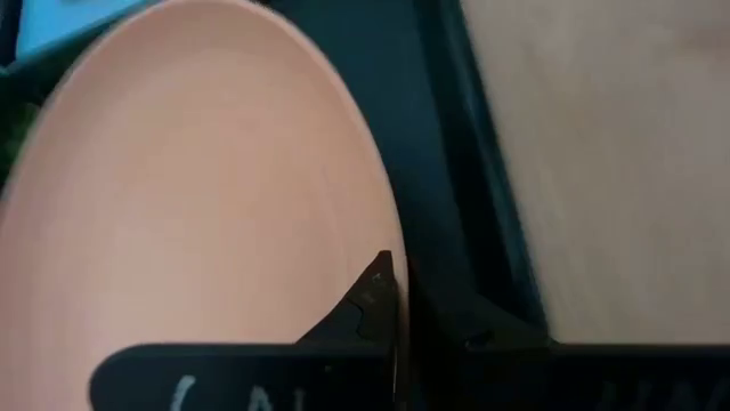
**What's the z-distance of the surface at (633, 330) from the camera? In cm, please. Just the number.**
12.3

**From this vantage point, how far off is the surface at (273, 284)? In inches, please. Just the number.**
5.6

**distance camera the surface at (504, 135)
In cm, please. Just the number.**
15.3

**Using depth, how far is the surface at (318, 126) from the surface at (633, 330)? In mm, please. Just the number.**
128

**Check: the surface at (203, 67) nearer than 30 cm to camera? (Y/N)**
Y

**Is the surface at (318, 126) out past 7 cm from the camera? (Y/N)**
Y

